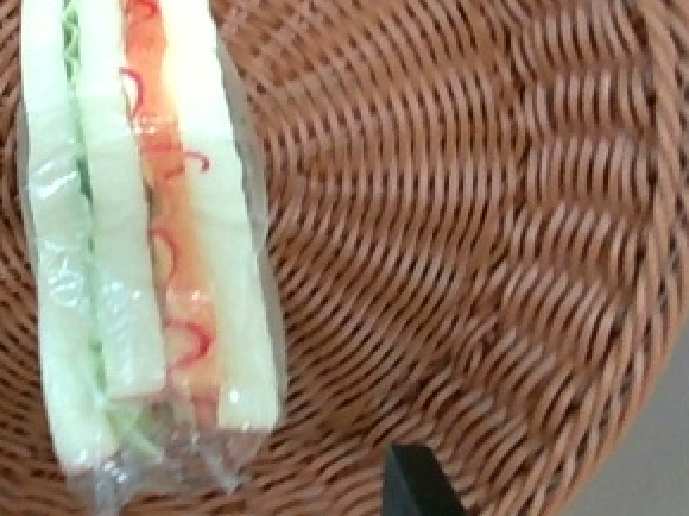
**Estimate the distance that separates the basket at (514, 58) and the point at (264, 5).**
About 78 mm.

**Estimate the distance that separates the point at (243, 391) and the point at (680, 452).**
About 213 mm.

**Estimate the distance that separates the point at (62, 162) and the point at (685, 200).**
About 165 mm.

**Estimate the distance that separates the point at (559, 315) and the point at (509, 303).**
About 19 mm.

